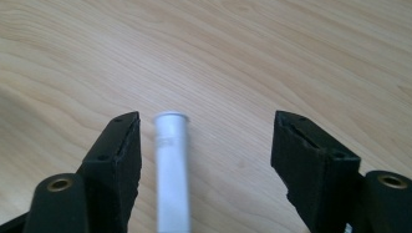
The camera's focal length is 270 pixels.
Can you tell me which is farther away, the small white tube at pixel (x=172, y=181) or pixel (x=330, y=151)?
The small white tube at pixel (x=172, y=181).
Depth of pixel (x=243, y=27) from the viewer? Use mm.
266mm.
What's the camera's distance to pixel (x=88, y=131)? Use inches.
8in.
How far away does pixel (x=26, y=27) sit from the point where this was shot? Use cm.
24cm.
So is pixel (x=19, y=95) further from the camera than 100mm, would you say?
Yes.
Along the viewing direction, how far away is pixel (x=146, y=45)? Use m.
0.25m.
